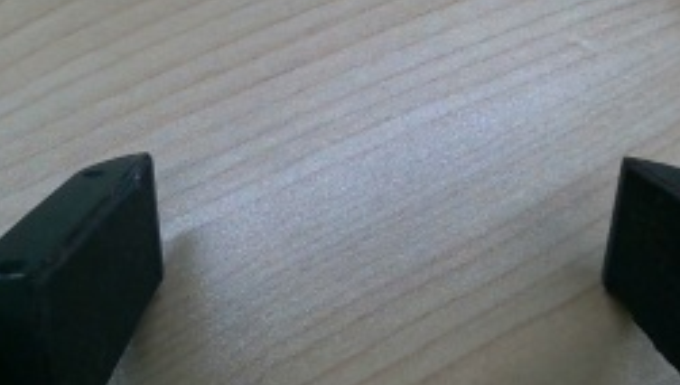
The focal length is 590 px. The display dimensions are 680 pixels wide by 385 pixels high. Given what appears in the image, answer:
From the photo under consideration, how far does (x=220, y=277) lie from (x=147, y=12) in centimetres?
6.4

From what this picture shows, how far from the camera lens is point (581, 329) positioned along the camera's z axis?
102mm

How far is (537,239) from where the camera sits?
109 mm

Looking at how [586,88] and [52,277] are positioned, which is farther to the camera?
[586,88]

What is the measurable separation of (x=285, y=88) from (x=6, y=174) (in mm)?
57

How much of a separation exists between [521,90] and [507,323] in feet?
0.16

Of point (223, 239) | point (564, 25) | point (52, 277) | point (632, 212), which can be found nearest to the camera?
point (52, 277)

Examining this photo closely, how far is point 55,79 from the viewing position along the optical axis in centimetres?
12.0

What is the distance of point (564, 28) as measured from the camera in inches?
5.08

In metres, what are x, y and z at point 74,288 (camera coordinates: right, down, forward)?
(-0.030, 0.011, 0.065)

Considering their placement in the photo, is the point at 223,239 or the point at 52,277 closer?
the point at 52,277

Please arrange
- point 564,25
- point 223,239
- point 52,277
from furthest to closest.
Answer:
1. point 564,25
2. point 223,239
3. point 52,277

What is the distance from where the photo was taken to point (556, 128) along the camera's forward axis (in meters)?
0.12

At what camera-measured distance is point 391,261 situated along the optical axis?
0.11 m

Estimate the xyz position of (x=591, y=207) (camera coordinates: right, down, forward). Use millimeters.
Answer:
(47, 3, 112)

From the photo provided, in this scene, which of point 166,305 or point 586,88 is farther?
point 586,88

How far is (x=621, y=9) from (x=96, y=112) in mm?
117

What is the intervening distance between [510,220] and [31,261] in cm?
8.1

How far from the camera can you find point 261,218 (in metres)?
0.11

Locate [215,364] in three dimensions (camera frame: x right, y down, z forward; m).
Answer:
(-0.021, 0.028, 0.098)

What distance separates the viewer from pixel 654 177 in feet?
0.27

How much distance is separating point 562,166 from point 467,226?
23mm

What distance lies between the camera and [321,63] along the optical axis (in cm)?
12.3
